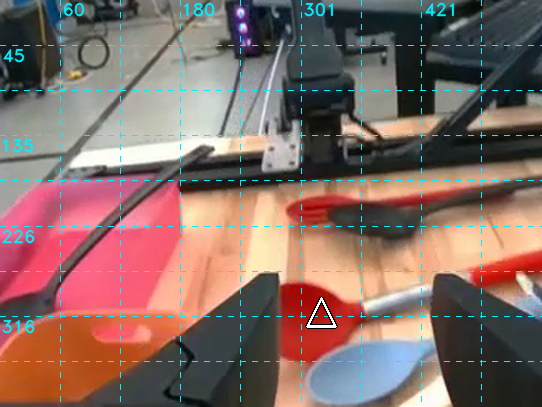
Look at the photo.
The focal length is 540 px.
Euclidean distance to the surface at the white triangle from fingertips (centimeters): 36
